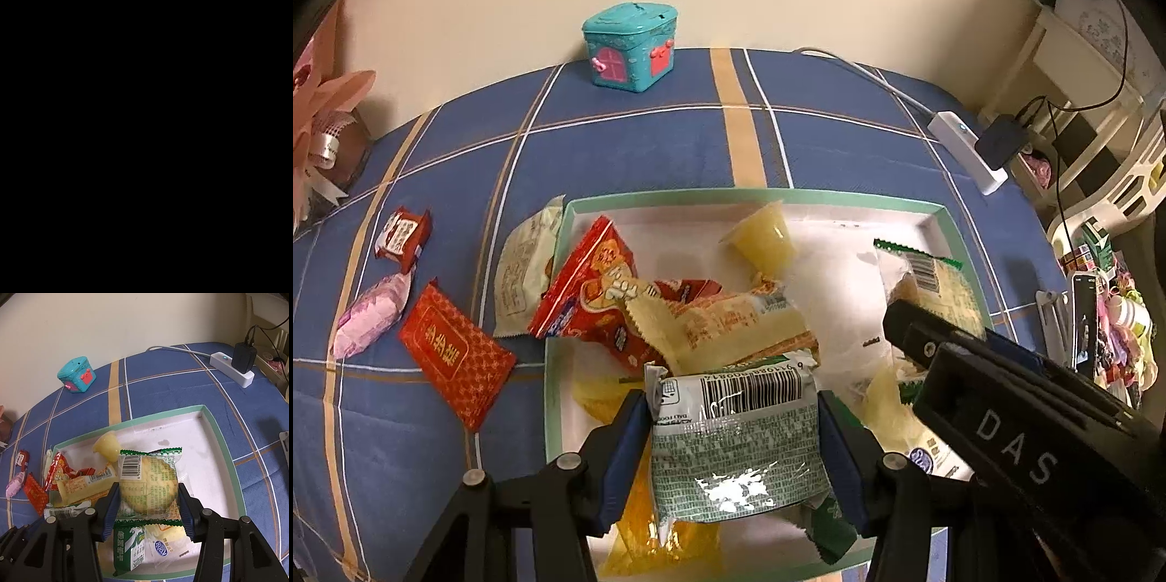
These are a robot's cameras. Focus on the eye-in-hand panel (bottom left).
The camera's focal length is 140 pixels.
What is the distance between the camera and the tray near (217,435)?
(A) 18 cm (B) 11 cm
A
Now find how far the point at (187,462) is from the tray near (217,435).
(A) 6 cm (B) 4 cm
A
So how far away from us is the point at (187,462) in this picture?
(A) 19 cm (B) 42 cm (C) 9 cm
A
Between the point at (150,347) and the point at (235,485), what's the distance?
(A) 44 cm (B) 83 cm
A
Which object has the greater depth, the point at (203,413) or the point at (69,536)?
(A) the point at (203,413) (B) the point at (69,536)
A
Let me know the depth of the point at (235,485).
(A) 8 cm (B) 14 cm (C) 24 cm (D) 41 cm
B
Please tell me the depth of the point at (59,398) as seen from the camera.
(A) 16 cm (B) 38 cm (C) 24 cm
B
